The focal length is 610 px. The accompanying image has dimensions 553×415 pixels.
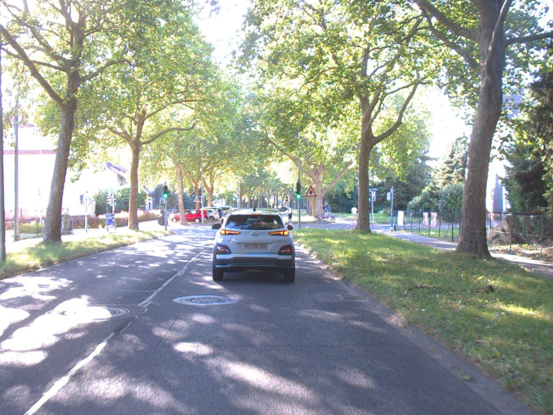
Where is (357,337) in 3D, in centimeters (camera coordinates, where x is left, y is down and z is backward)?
(-99, 152, -753)

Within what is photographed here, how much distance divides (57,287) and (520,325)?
342 inches

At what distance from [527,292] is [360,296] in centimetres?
285

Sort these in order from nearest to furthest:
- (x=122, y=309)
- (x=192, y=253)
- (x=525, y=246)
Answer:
(x=122, y=309)
(x=192, y=253)
(x=525, y=246)

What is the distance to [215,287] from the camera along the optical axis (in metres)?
12.3

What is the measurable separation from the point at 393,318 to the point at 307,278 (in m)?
5.26

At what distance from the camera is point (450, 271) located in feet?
44.3

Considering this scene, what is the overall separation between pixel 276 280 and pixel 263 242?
3.88 ft

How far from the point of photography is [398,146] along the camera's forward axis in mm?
37667

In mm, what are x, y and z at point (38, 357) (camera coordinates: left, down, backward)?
(2543, 1532, -6431)

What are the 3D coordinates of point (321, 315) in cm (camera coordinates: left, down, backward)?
(-69, 155, -926)

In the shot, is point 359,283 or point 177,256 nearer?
point 359,283

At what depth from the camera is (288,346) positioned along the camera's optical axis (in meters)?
6.96

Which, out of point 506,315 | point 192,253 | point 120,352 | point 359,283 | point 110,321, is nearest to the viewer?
point 120,352

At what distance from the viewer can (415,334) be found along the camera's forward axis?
25.4ft

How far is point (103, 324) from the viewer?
326 inches

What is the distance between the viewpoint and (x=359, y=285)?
40.2 feet

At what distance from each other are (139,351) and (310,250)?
1540 centimetres

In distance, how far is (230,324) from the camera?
8.27m

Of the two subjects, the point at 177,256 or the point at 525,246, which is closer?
the point at 177,256

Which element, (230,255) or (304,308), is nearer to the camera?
(304,308)

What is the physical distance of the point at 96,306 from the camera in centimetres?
979

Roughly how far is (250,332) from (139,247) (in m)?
17.8
